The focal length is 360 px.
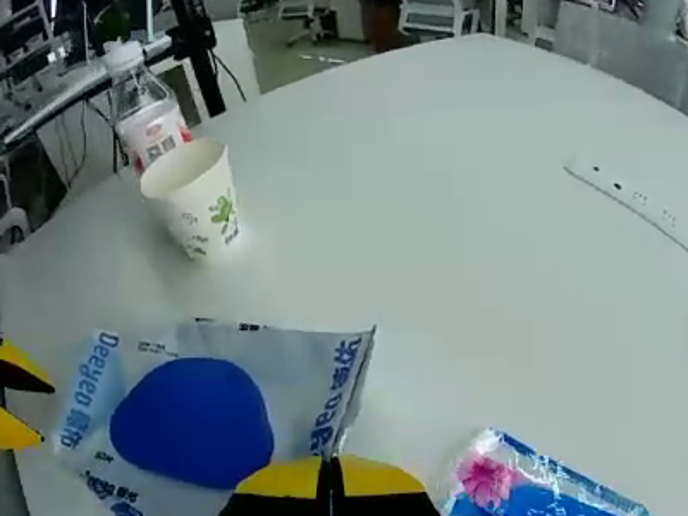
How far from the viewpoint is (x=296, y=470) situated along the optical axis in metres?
0.087

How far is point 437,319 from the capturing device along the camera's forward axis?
22.5cm

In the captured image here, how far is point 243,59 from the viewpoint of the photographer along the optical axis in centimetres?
177.3

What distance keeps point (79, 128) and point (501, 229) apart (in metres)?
1.731

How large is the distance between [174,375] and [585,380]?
0.253 metres

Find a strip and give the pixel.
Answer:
(664,224)

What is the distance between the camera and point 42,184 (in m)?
1.627

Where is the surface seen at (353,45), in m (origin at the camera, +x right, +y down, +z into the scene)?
(0.142, -2.370, 3.553)

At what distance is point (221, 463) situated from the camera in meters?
0.156

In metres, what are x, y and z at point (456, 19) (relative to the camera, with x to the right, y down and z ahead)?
(0.857, -1.786, 2.190)

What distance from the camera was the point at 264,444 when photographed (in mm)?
164

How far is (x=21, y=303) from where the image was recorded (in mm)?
280

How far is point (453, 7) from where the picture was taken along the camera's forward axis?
2148 mm

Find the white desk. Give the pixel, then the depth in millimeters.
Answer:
[492, 184], 321 millimeters

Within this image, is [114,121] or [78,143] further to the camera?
[78,143]

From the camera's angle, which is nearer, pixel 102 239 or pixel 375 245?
pixel 375 245

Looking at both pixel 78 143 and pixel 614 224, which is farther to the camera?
pixel 78 143

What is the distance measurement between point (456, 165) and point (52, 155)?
1.764 meters

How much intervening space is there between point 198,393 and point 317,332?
7.8 cm
